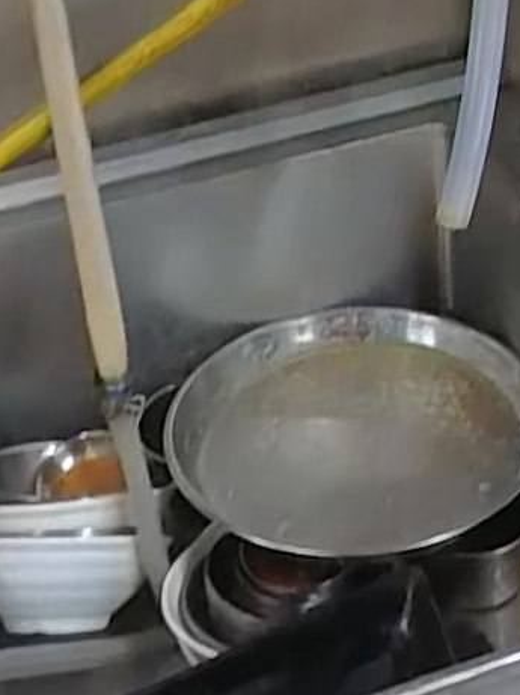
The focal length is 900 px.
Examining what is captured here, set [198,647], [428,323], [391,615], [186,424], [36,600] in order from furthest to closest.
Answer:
1. [428,323]
2. [186,424]
3. [36,600]
4. [198,647]
5. [391,615]

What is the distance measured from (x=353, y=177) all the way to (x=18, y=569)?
0.416m

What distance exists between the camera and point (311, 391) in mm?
838

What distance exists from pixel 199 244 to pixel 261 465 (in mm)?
215

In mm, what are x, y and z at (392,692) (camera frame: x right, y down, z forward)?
(55, 142, 377)

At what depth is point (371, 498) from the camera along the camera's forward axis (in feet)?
2.437

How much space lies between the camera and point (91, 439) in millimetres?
838

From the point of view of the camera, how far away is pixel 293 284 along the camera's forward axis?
888mm

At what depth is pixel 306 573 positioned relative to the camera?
25.96 inches

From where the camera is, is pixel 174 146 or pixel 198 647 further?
pixel 174 146

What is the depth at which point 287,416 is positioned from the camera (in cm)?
81.7

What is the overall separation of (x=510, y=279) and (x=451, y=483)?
238mm

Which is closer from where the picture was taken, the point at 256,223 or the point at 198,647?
the point at 198,647

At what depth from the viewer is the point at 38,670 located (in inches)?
25.81

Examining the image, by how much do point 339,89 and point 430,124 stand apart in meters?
0.107

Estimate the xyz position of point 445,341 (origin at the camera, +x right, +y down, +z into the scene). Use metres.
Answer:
(0.176, -0.006, 0.844)

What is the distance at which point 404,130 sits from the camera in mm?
807

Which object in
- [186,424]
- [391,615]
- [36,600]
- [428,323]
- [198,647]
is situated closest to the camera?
[391,615]

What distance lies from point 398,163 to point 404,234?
0.076 metres

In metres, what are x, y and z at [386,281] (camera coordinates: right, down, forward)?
(0.126, -0.066, 0.883)

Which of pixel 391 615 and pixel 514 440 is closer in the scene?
pixel 391 615

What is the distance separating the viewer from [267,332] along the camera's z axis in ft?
2.874

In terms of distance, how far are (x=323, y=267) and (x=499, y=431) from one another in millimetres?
233
